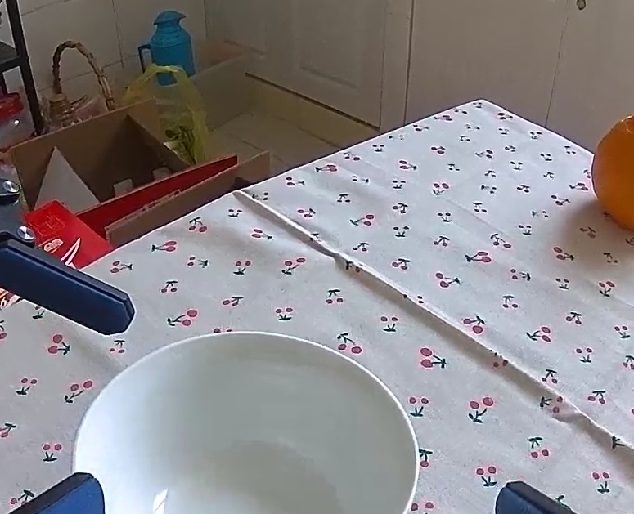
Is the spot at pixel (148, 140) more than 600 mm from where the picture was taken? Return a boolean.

True

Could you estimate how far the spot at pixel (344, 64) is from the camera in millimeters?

1564

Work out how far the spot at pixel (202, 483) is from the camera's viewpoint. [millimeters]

195

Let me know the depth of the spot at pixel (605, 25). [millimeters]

989

